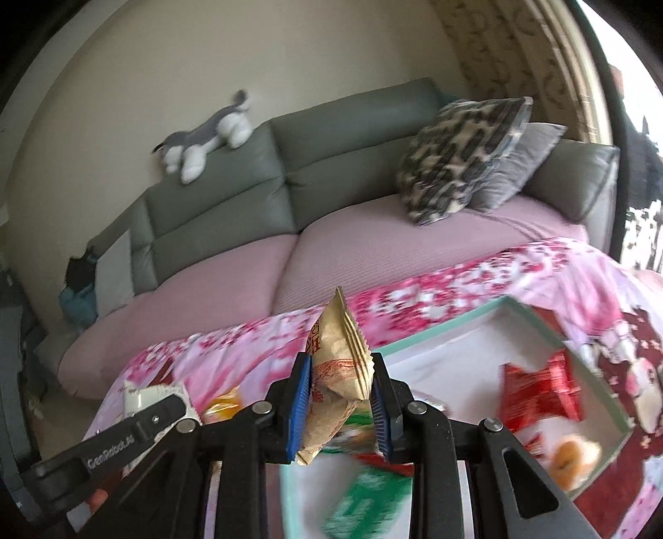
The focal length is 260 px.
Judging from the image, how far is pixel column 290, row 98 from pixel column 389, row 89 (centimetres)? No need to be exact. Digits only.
49
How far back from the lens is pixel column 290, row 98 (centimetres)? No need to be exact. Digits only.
98
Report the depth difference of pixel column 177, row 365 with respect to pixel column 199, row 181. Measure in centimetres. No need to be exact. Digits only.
-56
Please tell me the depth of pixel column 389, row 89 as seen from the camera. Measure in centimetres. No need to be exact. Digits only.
85
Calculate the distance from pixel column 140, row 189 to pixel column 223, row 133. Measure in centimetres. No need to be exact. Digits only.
74
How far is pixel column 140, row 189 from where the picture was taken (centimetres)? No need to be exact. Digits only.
113
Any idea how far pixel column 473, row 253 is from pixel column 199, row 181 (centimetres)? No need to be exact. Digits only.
111
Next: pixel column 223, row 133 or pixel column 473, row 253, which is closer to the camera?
pixel column 473, row 253
